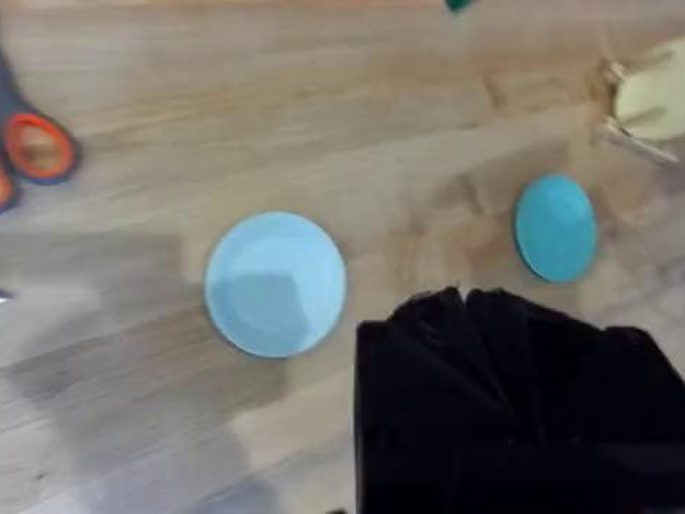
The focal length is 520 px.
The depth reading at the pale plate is 41 centimetres.
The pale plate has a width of 12 centimetres.
